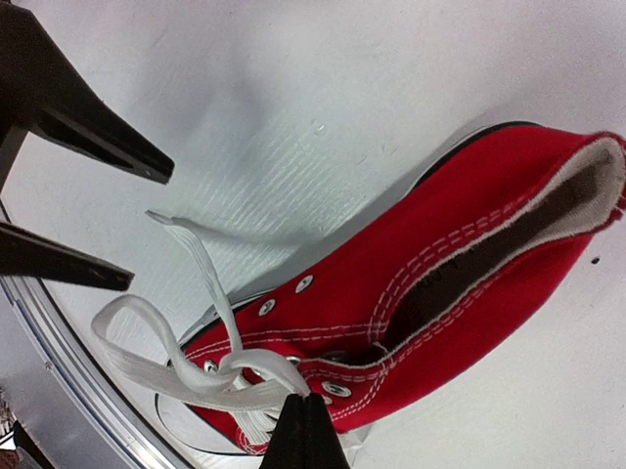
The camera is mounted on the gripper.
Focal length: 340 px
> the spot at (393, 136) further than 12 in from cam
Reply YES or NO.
NO
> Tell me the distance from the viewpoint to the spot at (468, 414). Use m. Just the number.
0.150
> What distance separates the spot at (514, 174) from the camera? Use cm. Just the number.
7.2
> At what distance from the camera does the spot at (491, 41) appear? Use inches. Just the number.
4.3
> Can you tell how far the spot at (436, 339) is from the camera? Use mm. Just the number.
94
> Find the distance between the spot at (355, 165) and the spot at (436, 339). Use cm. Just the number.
8.0
